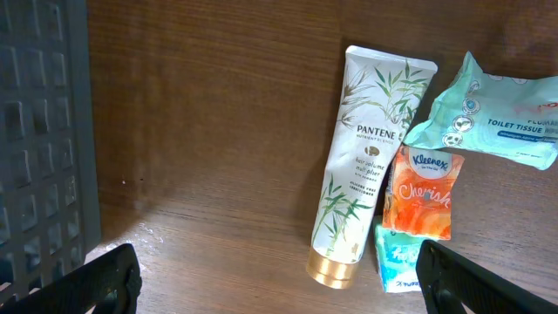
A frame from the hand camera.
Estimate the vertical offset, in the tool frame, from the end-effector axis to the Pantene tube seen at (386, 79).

The up/down move of the end effector in its own frame that lines it up with the Pantene tube seen at (386, 79) is 2.7 centimetres up.

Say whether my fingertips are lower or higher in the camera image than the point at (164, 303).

In the camera image, the fingertips appear higher than the point at (164, 303).

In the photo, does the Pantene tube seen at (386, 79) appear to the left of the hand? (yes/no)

No

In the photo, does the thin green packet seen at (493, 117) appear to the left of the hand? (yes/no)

No

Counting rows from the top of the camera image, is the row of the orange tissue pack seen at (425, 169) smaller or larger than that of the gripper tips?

The row number is smaller for the orange tissue pack seen at (425, 169).

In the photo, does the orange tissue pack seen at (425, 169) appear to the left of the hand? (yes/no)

No

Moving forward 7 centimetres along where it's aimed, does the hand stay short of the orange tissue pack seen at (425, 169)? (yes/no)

Yes

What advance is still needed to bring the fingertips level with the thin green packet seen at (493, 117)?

13.2 centimetres forward.

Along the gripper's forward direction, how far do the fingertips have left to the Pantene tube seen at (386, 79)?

The Pantene tube seen at (386, 79) is 16.9 centimetres ahead.

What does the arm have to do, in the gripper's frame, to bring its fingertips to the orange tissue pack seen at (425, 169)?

The hand-frame displacement from the fingertips to the orange tissue pack seen at (425, 169) is 12.4 centimetres right, 4.2 centimetres down and 14.0 centimetres forward.

